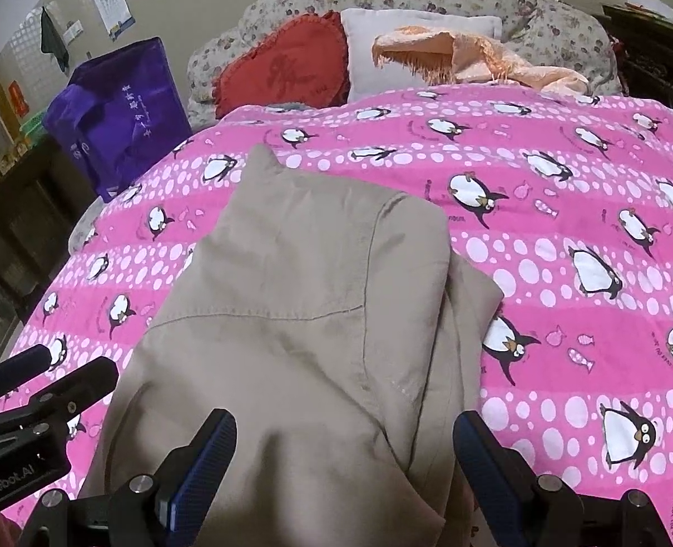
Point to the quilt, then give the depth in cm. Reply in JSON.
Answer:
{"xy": [585, 208], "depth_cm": 25.9}

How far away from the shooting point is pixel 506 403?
0.601ft

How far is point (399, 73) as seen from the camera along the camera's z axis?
670 millimetres

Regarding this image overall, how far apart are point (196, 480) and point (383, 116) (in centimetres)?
44.5

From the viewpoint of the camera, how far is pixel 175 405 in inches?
6.01

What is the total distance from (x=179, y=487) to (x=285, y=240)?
0.590 ft

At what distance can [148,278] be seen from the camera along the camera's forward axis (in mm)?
349

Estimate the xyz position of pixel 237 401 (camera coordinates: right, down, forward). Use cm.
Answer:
(-4.7, 5.9, 14.8)

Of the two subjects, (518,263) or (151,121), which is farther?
(151,121)

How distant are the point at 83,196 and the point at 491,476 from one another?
2617 millimetres

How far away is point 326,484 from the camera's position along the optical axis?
110 millimetres

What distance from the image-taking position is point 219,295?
0.674ft

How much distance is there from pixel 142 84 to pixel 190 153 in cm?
36.5

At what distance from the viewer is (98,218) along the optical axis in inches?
18.89

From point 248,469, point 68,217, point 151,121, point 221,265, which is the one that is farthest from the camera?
point 68,217

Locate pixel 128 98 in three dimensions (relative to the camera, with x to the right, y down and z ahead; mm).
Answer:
(-443, -398, 572)

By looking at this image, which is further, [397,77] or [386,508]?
[397,77]

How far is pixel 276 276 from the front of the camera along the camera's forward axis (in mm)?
210
